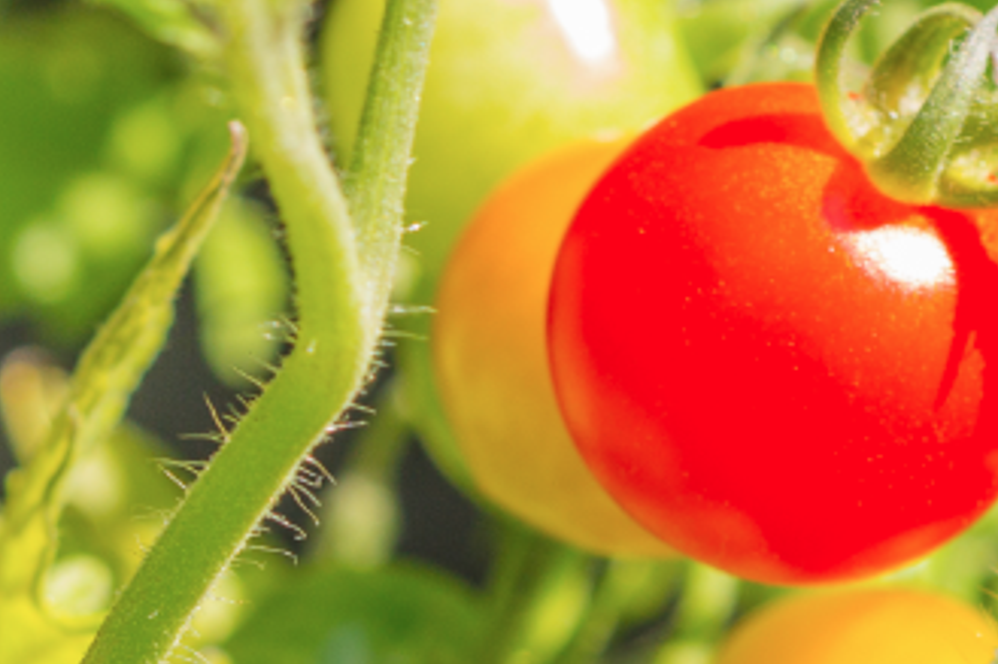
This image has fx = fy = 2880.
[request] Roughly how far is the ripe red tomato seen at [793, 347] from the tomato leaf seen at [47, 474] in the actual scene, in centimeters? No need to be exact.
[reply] approx 4 centimetres
